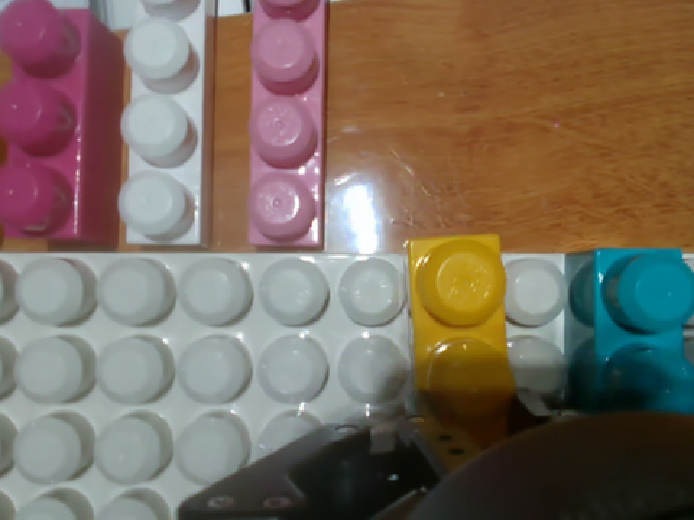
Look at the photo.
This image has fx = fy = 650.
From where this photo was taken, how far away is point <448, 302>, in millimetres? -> Maybe 187 millimetres.
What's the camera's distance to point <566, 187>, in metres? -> Estimated at 0.295 metres.
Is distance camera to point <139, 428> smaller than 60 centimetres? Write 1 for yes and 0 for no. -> 1
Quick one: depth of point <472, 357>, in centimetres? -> It's 18.5 centimetres away.
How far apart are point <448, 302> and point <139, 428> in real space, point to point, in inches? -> Looks like 5.8 inches.
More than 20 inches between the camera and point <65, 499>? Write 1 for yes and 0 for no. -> 0
